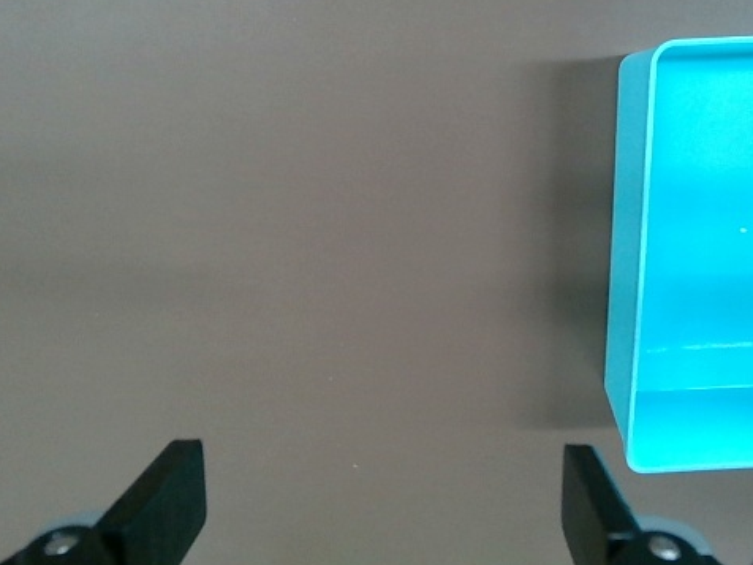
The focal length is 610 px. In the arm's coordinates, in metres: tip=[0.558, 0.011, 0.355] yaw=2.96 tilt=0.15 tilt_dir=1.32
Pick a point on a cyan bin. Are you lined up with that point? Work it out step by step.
Cyan bin: at (631, 249)
Going straight down, the gripper lands at: (416, 194)
Offset right in the picture ≈ 0.162 m
Offset up in the picture ≈ -0.031 m
Picture right, in the arm's axes = (cos(yaw), sin(yaw)) = (cos(2.96), sin(2.96)) = (-0.984, 0.181)
Picture up, in the arm's axes = (-sin(yaw), cos(yaw)) = (-0.181, -0.984)
Move = offset right × picture right + offset up × picture up = 0.162 × (-0.984, 0.181) + (-0.031) × (-0.181, -0.984) = (-0.154, 0.060) m
Goal = tip + move = (0.558, 0.011) + (-0.154, 0.060) = (0.404, 0.071) m
Length of the move = √((-0.154)² + 0.060²) = 0.165 m
Lined up (within 0.02 m)? 0.165 ≥ 0.02, so no
